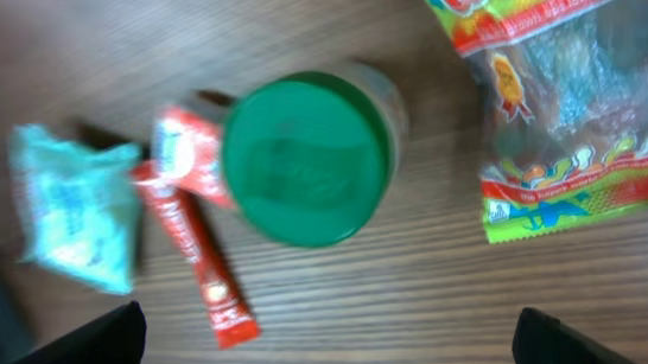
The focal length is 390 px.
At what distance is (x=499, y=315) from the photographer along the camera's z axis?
0.234 metres

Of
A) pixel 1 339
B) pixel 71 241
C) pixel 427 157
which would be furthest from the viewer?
pixel 1 339

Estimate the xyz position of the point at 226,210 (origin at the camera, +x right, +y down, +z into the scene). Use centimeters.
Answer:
(-6.8, 2.0, 26.9)

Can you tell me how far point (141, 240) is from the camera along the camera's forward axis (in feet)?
1.001

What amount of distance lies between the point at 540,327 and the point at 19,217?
0.412 meters

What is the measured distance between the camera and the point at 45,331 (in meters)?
0.396

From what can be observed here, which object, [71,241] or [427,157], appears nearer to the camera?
[427,157]

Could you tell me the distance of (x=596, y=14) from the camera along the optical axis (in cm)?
13.9

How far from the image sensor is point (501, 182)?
182 millimetres

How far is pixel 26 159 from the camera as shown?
0.826 feet

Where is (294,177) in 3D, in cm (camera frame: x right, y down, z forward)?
(-1.1, -0.2, 14.5)

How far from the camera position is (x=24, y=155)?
9.98 inches

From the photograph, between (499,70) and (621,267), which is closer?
(499,70)

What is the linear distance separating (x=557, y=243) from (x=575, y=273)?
0.021 metres

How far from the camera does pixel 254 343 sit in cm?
30.7

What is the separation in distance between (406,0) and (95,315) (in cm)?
37.5

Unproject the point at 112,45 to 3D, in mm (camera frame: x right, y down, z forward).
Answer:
(-138, -89, 251)

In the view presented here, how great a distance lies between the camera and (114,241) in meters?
0.283

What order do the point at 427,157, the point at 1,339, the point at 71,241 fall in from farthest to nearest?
1. the point at 1,339
2. the point at 71,241
3. the point at 427,157

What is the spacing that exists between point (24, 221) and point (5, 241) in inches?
1.71

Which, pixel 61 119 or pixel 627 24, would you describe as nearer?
pixel 627 24

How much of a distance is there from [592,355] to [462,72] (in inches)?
6.05

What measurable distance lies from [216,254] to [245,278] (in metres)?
0.027
